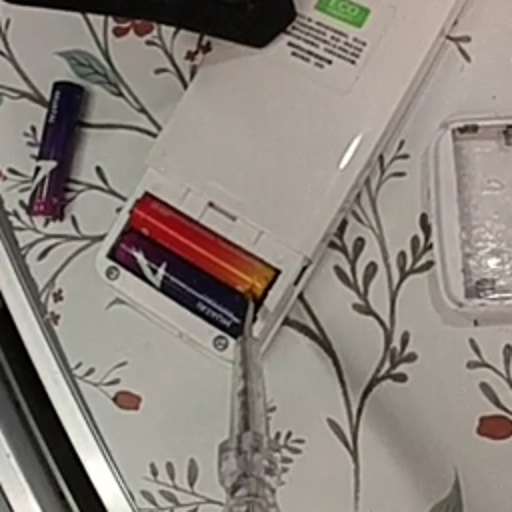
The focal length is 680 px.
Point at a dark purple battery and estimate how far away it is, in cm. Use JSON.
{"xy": [59, 131], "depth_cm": 20.3}
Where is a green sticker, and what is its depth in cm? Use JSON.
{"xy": [335, 7], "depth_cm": 18.3}
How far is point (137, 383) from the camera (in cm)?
19.2
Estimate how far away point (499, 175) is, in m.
0.172
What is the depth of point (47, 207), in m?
0.201
